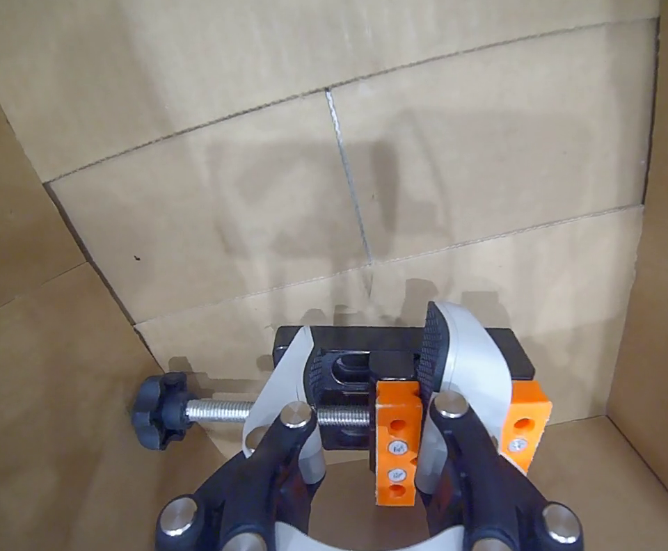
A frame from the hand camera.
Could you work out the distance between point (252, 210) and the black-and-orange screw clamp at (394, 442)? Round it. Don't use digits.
Ten centimetres
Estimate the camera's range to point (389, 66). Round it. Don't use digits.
Eleven centimetres
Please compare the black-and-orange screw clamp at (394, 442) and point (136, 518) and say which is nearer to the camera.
The black-and-orange screw clamp at (394, 442)
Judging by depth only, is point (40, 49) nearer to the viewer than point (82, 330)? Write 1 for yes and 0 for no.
1
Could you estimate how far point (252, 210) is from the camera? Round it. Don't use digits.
Thirteen centimetres
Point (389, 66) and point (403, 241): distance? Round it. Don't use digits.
Six centimetres
